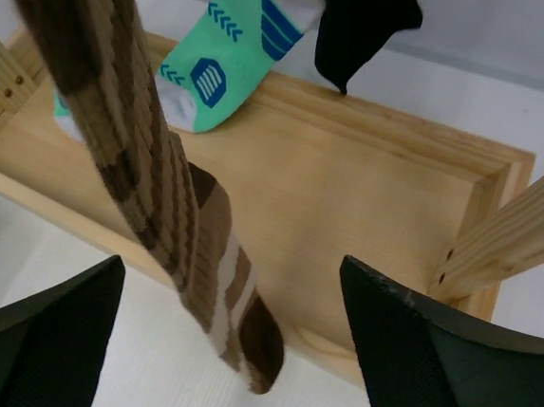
If the mint sock seen at (252,24) were in the middle of the frame, which direction, right or left, would the camera turn to put the black sock seen at (364,14) there instead?
a. right b. left
a
If you scanned the image starting at its left edge, which would you reach last, the black sock seen at (364,14) or the mint sock seen at (252,24)?
a. the mint sock b. the black sock
b
